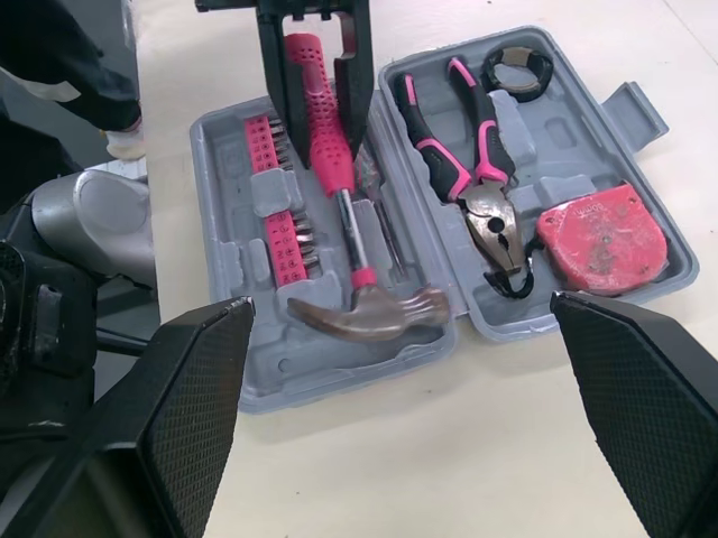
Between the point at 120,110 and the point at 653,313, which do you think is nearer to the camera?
the point at 653,313

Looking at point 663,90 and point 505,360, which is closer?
point 505,360

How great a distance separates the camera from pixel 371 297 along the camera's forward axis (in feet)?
0.655

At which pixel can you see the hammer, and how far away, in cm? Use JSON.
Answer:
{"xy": [346, 214], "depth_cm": 21.6}

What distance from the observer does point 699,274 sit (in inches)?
8.94

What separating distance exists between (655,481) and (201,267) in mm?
237

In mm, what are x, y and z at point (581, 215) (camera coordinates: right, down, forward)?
(117, -28, 231)

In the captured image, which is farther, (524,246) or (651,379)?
(524,246)

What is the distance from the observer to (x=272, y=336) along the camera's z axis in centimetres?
23.0

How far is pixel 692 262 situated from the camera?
21.4 centimetres

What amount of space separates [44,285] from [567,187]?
0.340m

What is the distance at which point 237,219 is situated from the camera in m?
0.259

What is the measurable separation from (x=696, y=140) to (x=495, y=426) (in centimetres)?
21.4

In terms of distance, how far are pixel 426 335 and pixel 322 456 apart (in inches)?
3.03

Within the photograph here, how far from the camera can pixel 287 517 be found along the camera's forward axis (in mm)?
199

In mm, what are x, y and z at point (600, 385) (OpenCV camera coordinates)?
(45, 22, 82)

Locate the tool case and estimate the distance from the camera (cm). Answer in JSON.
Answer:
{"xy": [337, 373], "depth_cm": 21.2}

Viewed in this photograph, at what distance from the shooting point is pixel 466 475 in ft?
0.654

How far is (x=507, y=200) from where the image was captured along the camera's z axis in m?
0.243
